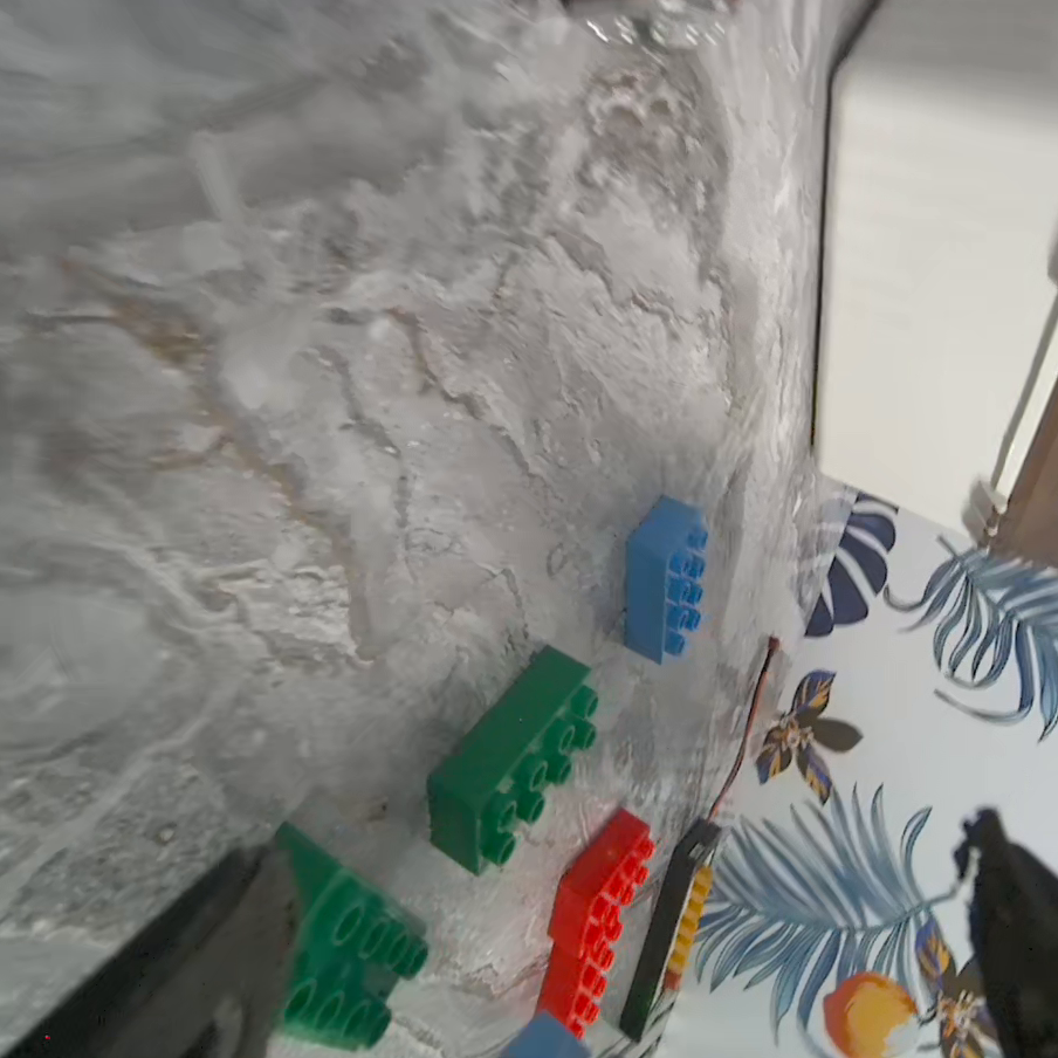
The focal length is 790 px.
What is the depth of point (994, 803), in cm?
80.9
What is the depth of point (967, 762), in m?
0.831
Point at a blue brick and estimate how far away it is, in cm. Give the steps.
Pixel: (668, 545)
Opposite edges: (657, 660), (672, 500)
Apparent size = √((672 - 657)² + (660 - 500)²) = 161 px
Actual size ≈ 6.7 cm
Distance = focal length · actual size / apparent size = 790 · 6.7 / 161 = 32.9 cm
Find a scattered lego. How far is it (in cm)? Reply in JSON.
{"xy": [606, 877], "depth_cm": 38.4}
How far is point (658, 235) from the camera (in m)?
0.261
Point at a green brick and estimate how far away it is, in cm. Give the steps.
Pixel: (513, 760)
Opposite edges: (472, 728), (551, 786)
Apparent size = √((551 - 472)² + (786 - 728)²) = 98 px
Actual size ≈ 3.1 cm
Distance = focal length · actual size / apparent size = 790 · 3.1 / 98 = 25.0 cm
